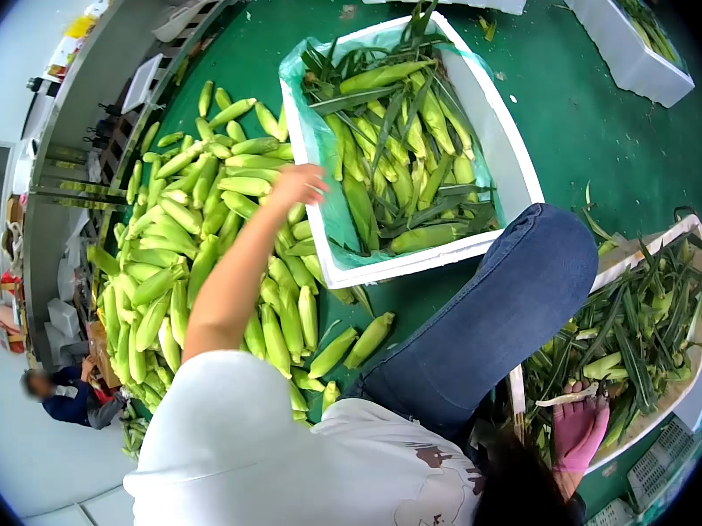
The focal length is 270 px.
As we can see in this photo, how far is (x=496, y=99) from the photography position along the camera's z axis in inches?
15.96

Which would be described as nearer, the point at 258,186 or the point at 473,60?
the point at 473,60

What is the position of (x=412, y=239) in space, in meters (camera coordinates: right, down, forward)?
(0.154, -0.059, 0.664)

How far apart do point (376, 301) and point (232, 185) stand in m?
0.59

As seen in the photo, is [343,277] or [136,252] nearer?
[343,277]

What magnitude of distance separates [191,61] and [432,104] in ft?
5.24

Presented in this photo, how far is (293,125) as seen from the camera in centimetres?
53.9

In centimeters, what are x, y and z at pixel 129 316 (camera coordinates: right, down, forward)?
(-72.3, 18.1, 64.8)

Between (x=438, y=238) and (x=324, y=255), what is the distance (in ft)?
0.97

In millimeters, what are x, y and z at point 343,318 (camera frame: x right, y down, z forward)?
(-22, 176, 843)

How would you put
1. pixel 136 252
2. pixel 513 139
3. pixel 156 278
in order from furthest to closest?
pixel 136 252 > pixel 156 278 > pixel 513 139

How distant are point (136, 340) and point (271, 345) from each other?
1.430ft

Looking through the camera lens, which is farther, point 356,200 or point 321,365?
point 321,365

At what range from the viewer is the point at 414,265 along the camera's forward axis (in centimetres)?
47.0

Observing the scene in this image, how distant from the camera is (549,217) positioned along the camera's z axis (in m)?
0.24

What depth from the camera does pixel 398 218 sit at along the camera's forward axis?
696mm

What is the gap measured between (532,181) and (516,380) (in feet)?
1.15

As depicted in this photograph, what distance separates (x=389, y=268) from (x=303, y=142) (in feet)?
1.07

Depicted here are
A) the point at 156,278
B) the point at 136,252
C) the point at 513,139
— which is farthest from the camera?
the point at 136,252

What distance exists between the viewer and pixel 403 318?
80.4cm

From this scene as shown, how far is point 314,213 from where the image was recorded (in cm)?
52.4

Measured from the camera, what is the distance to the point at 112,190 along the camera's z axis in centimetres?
119.5

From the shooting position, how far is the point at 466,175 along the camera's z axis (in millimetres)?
652
